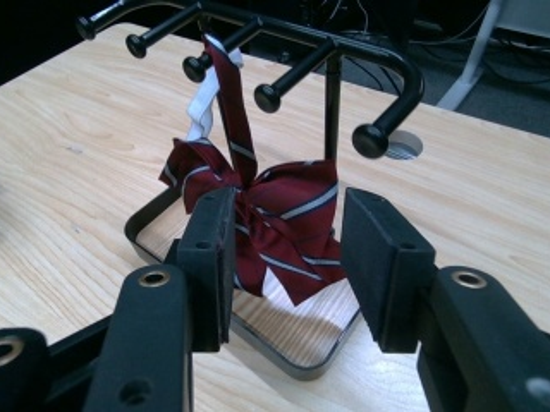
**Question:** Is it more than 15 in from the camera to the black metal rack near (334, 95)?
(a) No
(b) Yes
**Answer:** (a) No

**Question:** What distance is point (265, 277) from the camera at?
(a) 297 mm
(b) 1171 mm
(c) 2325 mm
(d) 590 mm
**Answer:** (a) 297 mm

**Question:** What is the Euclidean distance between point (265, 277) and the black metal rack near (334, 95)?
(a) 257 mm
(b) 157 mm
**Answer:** (b) 157 mm

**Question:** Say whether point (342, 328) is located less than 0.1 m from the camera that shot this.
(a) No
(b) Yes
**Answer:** (a) No

